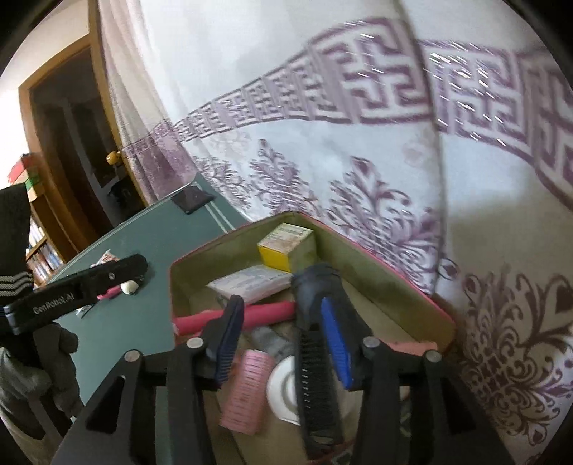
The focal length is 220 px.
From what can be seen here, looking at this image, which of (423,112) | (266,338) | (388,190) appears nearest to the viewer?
(423,112)

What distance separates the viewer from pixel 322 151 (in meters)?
0.15

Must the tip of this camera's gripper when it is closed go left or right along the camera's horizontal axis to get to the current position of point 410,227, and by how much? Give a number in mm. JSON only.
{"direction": "right", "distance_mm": 73}

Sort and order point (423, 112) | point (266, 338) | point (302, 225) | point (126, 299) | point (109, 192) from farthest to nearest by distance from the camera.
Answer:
point (109, 192), point (126, 299), point (302, 225), point (266, 338), point (423, 112)

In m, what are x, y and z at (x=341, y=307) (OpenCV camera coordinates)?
(0.028, 0.030, 0.098)

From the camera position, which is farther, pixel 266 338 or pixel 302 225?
pixel 302 225

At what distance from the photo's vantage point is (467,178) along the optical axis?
8.0cm

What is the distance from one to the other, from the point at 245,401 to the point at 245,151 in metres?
0.28

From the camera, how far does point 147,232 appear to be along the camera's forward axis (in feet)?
1.54

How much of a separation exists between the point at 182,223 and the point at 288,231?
1.000 ft

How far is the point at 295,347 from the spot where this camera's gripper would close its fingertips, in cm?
4.6

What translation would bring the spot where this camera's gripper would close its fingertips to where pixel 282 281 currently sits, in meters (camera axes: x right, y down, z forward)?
(-0.001, 0.003, 0.101)

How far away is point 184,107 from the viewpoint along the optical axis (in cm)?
32.7

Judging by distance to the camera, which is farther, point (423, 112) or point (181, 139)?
point (181, 139)

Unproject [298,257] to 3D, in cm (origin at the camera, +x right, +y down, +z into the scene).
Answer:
(1.7, 1.4, 24.7)

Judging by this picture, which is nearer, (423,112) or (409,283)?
(423,112)

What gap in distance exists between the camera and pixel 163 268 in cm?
34.8

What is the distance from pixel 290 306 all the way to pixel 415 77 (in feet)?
0.66

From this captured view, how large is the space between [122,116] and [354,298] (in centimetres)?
87.4

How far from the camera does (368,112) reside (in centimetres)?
8.1

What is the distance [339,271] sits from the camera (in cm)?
24.6

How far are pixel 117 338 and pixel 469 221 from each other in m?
0.42

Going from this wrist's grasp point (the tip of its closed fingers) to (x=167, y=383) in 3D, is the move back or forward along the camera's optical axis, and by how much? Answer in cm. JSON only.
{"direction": "back", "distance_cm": 7.7}

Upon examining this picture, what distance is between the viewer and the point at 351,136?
0.336ft

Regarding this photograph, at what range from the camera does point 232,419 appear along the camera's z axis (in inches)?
4.60

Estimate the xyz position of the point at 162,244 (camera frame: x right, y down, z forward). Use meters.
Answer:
(-0.250, 0.001, 0.409)

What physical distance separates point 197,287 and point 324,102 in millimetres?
254
